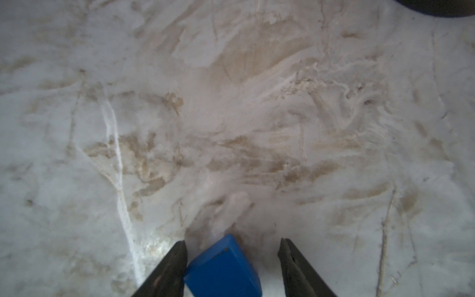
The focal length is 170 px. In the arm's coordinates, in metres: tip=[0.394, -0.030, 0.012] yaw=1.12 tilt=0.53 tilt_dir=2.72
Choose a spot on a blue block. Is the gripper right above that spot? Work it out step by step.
Blue block: pixel (220, 274)
Where the gripper would land: (233, 252)
Offset right in the image ≈ -0.006 m
Offset up in the image ≈ -0.005 m
Image right, in the arm's axes = (cos(yaw), sin(yaw)) = (cos(1.12), sin(1.12)) = (0.436, 0.900)
Image up, in the arm's axes = (-sin(yaw), cos(yaw)) = (-0.900, 0.436)
Move = offset right × image right + offset up × image up = -0.006 × (0.436, 0.900) + (-0.005) × (-0.900, 0.436) = (0.002, -0.008) m
Goal = tip + move = (0.394, -0.030) + (0.002, -0.008) = (0.396, -0.038) m
Length of the move = √(0.002² + (-0.008)²) = 0.008 m
Lined up (within 0.02 m)? 0.008 < 0.02, so yes
